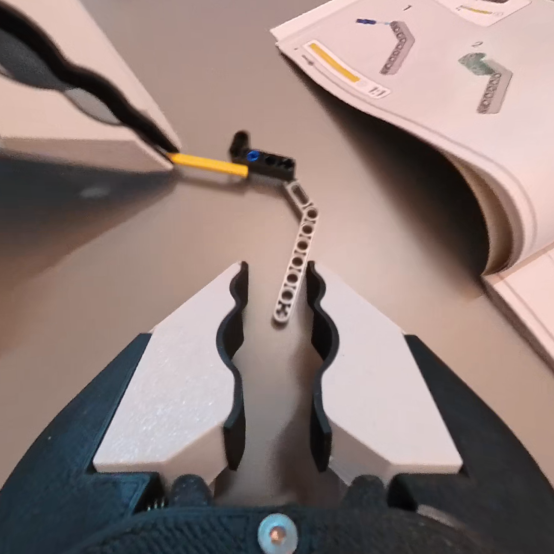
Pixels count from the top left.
> What distance separates the surface at column 451, row 533 from the camera? I need it in cm. Answer in JSON.
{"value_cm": 4.8}
> Please report the distance between the lens and the grey beam at column 296, row 254. I need it in cm. Answer in JSON.
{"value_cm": 15.6}
> Estimate the camera's range to the surface at column 553, row 538. I need it in cm. Answer in JSON.
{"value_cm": 5.1}
> Tell me the distance between the grey beam at column 296, row 254 and the surface at column 451, row 533. I need it in cm. Answer in JSON.
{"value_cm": 11.9}
